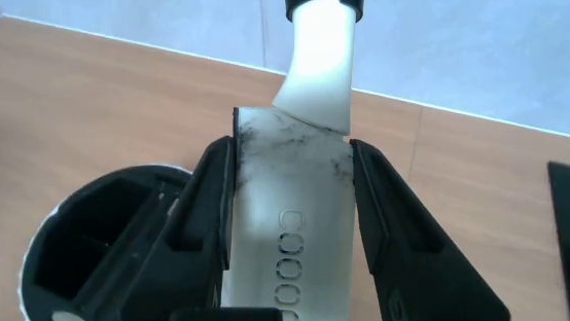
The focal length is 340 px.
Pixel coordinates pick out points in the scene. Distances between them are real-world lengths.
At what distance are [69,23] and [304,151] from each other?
2.957 feet

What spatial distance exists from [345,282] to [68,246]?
0.234 m

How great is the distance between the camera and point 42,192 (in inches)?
21.05

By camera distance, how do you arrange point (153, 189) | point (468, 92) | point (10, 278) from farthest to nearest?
point (468, 92) → point (10, 278) → point (153, 189)

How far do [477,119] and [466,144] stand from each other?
0.176ft

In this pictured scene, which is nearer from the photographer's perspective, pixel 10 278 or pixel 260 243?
pixel 260 243

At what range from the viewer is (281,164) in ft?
0.413

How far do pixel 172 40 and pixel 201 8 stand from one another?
0.397ft

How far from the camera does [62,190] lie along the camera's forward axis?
0.534 metres

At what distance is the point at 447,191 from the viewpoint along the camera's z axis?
52.7 cm

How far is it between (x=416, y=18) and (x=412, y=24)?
11 mm

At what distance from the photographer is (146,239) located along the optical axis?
0.255m

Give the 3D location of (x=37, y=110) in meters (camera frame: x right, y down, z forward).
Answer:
(-0.530, -0.107, 0.686)

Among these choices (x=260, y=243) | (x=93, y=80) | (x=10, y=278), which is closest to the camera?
(x=260, y=243)

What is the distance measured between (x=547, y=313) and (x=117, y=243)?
0.478 metres

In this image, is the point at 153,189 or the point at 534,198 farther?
the point at 534,198

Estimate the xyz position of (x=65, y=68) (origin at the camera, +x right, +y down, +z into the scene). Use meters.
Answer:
(-0.545, -0.228, 0.798)

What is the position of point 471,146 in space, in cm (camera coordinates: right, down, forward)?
(31.7, -2.4, 58.7)

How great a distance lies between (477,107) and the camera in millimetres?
587

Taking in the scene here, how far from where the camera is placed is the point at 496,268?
0.444 metres

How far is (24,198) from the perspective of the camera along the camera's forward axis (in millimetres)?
527

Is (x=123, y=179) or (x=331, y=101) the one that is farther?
(x=123, y=179)

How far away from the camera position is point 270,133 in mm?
130
